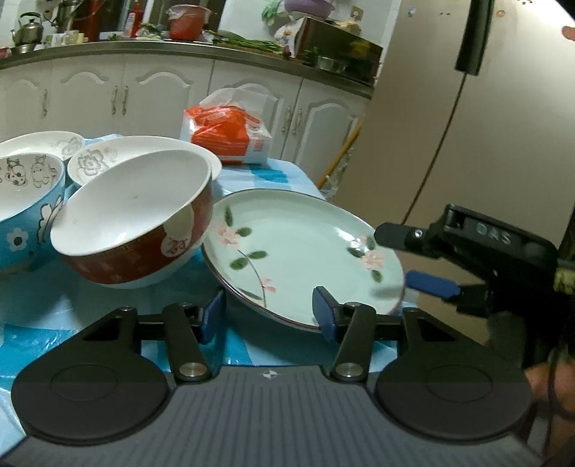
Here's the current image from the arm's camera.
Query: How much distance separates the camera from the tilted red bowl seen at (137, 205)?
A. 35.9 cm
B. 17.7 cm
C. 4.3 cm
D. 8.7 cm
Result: B
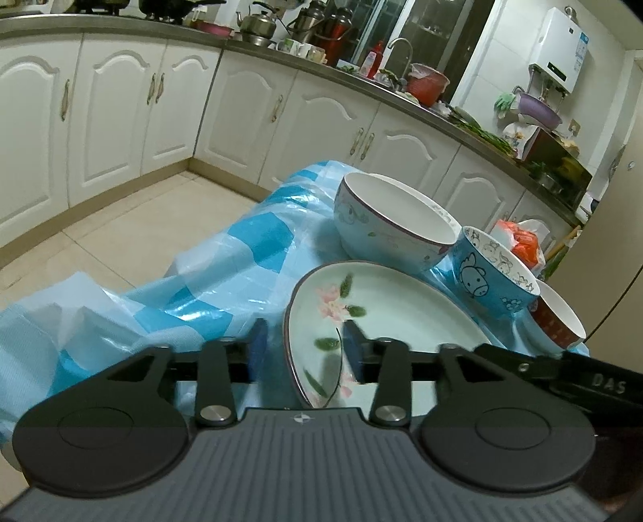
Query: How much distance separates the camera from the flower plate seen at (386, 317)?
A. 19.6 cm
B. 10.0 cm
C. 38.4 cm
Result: A
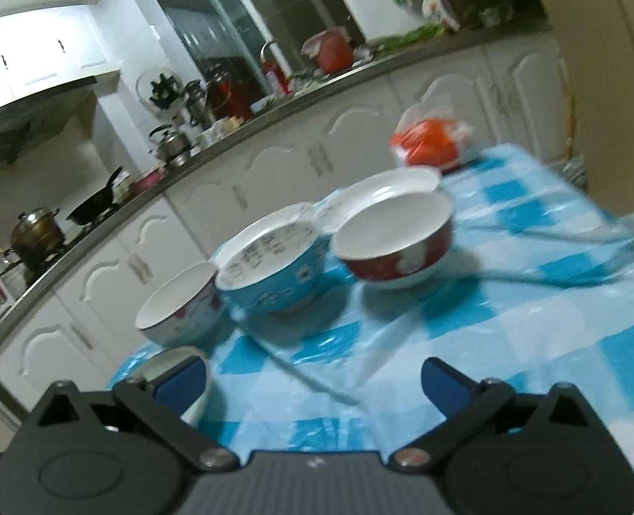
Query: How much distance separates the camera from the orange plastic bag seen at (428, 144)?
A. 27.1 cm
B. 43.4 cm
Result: B
